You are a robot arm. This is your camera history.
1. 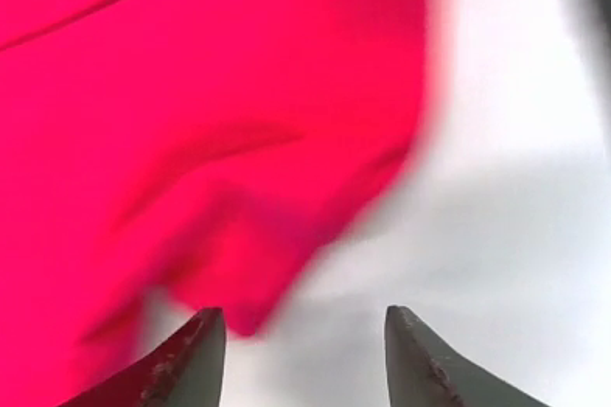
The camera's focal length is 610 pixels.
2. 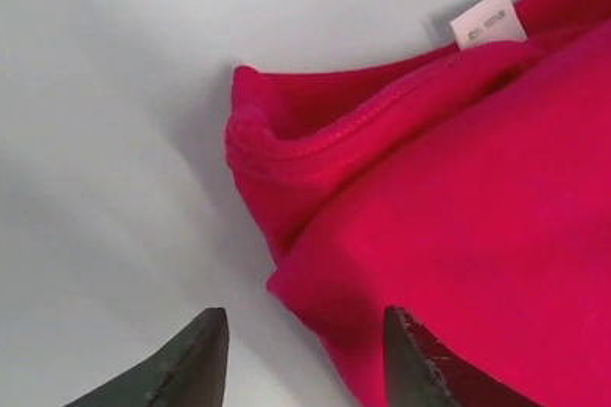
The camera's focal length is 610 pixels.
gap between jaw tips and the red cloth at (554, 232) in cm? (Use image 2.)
8.1cm.

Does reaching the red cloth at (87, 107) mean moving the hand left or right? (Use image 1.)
Left.

